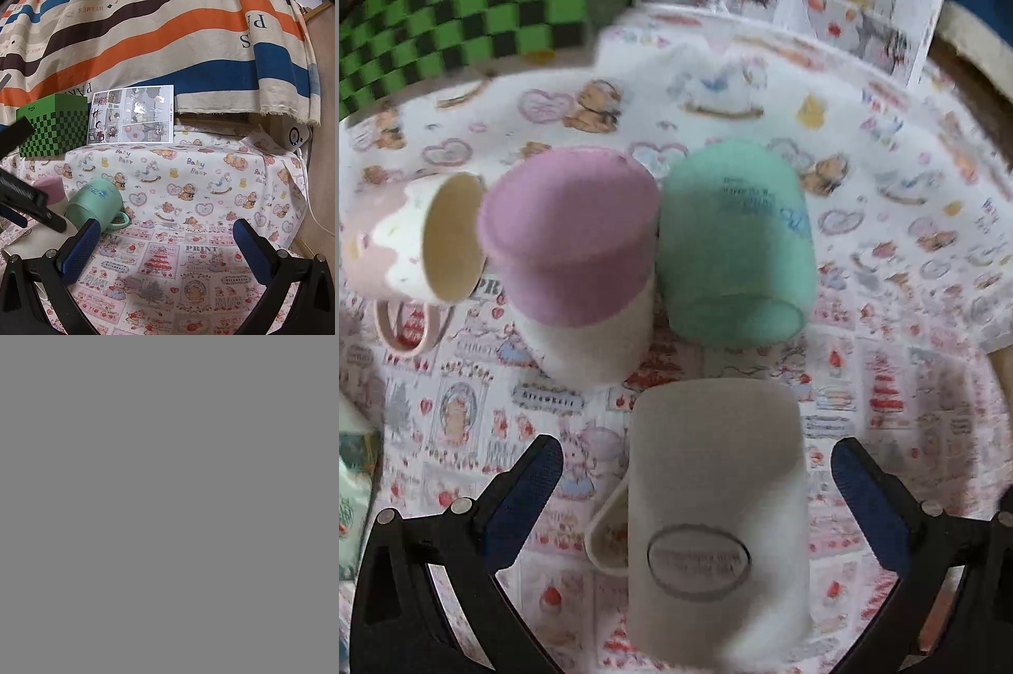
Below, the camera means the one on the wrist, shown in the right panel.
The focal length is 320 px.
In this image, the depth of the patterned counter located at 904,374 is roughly 8.5in.
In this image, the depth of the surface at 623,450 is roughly 6.6in.
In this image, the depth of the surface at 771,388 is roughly 4.6in.
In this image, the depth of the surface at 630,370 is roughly 6.9in.
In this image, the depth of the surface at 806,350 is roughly 8.3in.
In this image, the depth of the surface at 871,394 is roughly 8.0in.
